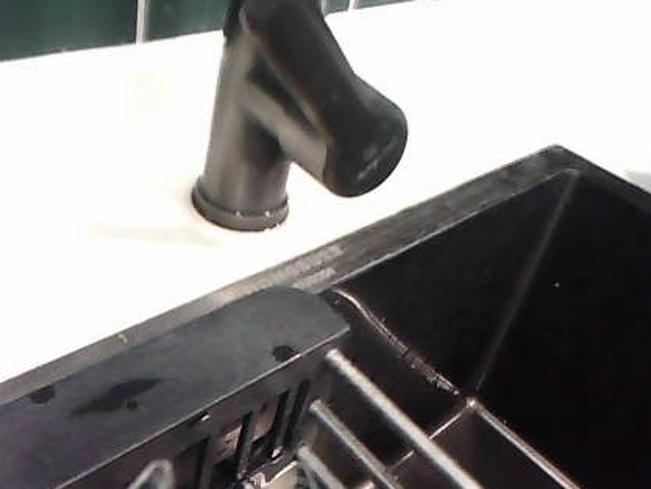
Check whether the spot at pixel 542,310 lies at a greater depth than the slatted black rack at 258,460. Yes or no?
Yes.
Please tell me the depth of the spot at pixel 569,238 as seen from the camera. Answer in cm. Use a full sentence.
The camera is separated from the spot at pixel 569,238 by 46.1 cm.
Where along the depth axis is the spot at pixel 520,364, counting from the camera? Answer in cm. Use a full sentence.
Seen from the camera, the spot at pixel 520,364 lies at a depth of 51.4 cm.
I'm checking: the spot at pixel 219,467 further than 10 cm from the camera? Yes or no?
Yes.
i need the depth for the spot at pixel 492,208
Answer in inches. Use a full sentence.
The spot at pixel 492,208 sits 15.6 in from the camera.
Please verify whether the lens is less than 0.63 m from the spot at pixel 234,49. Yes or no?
Yes.
